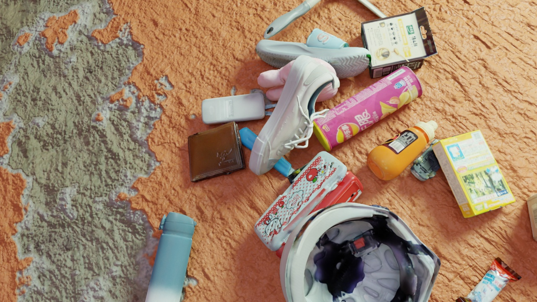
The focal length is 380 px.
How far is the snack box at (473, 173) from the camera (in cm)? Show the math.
Edge pixels: (455, 136), (490, 210)
True span: about 14.5 cm
Span in the image = sqrt((490 - 455)^2 + (210 - 136)^2) = 82 px
Distance = focal length * true span / span in the image = 380 * 14.5 / 82 = 67.2 cm
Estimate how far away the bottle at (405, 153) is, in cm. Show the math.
Edge pixels: (368, 167), (437, 125)
True span: about 15.1 cm
Span in the image = sqrt((437 - 368)^2 + (167 - 125)^2) = 81 px
Distance = focal length * true span / span in the image = 380 * 15.1 / 81 = 70.8 cm
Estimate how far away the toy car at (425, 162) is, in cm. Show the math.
Edge pixels: (439, 140), (410, 170)
True span: about 7.7 cm
Span in the image = sqrt((439 - 410)^2 + (170 - 140)^2) = 42 px
Distance = focal length * true span / span in the image = 380 * 7.7 / 42 = 69.7 cm
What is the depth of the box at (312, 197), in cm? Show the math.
Edge pixels: (265, 245), (346, 167)
True span: about 20.7 cm
Span in the image = sqrt((346 - 265)^2 + (245 - 167)^2) = 112 px
Distance = focal length * true span / span in the image = 380 * 20.7 / 112 = 70.2 cm
